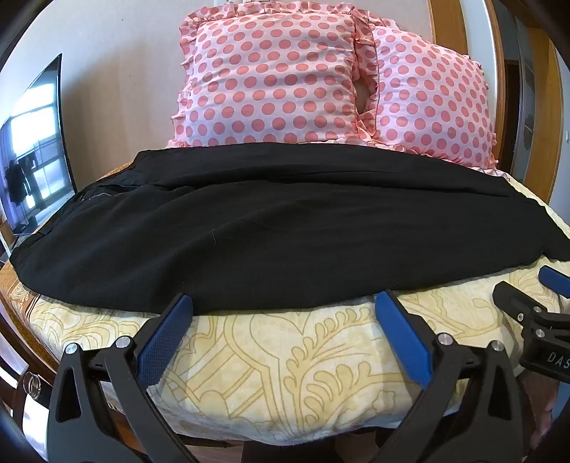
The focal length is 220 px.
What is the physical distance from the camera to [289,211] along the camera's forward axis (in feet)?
0.559

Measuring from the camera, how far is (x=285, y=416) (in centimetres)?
6.0

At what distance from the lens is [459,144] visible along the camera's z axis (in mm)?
367

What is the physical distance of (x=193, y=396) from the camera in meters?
0.064

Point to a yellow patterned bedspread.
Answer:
(303, 363)

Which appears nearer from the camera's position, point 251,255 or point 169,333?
point 169,333

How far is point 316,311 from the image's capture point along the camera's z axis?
10.6cm

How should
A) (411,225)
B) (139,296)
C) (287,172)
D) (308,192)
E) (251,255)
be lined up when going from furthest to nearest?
(287,172), (308,192), (411,225), (251,255), (139,296)

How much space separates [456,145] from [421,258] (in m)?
0.455

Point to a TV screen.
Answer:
[36, 142]

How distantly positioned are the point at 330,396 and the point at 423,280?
9.0 centimetres

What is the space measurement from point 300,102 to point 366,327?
0.439m

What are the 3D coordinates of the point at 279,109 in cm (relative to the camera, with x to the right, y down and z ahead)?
(-0.9, -25.4, 40.4)

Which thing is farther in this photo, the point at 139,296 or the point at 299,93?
the point at 299,93

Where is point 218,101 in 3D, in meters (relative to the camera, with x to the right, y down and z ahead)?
(-0.141, -0.284, 0.400)

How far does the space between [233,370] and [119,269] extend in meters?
0.103

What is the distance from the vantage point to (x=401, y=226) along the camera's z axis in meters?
0.161

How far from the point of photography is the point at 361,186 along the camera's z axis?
0.771 feet

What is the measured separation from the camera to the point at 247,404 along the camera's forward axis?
0.064 meters
